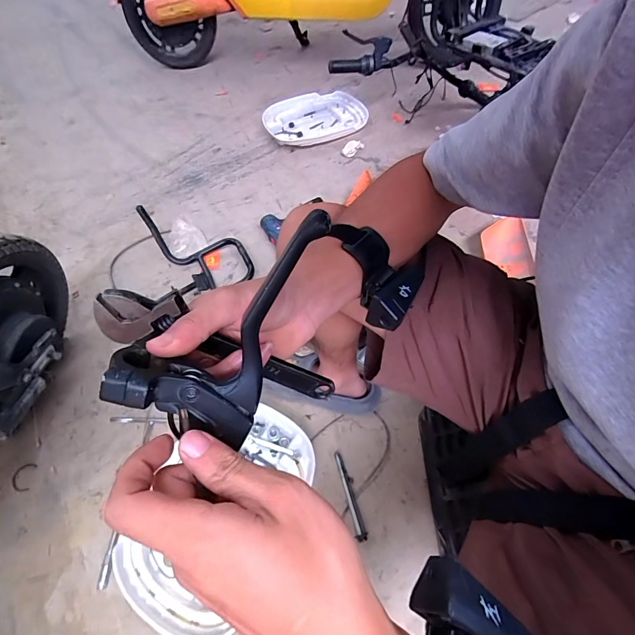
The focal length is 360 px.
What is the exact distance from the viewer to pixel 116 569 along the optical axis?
596mm

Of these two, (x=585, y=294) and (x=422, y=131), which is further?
(x=422, y=131)

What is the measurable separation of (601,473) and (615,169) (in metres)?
0.26

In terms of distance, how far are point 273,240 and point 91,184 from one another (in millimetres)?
681

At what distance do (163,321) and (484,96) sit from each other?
151.1 cm

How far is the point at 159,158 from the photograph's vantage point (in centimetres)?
121.9

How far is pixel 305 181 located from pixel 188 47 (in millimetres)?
956

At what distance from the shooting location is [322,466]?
2.272 feet

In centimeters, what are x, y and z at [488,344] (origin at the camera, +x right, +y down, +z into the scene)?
(18.4, 2.9, 40.0)

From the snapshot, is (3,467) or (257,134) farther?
(257,134)

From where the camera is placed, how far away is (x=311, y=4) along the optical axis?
1.35 m

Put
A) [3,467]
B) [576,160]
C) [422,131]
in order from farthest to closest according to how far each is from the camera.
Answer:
[422,131]
[3,467]
[576,160]

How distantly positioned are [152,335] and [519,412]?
0.36 m

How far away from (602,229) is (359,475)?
0.57 m

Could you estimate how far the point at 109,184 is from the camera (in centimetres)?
115.9

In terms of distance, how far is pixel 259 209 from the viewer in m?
1.07

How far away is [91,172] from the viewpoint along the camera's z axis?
1.19 meters

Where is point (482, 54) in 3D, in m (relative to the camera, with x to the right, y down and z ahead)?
(0.420, -0.673, 0.938)

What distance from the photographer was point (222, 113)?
1375 millimetres

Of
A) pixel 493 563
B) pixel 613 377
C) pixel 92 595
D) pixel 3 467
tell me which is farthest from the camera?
pixel 3 467

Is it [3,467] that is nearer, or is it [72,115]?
[3,467]

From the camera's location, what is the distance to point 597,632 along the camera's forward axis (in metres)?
0.26

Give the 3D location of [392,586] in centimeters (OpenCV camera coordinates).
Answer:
(11.9, 42.9, 58.6)
